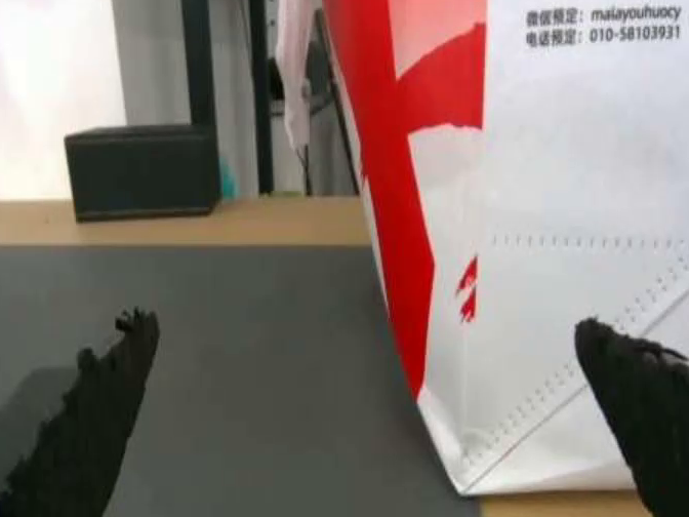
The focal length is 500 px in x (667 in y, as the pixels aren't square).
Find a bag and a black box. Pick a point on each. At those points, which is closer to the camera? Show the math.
Bag: at (583, 133), depth ≈ 22.7 cm
Black box: at (135, 169), depth ≈ 74.8 cm
Compare the depths: 22.7 < 74.8
Closer to the camera: bag
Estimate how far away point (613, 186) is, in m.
0.231
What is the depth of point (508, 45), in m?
0.223
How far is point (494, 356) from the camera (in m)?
0.257
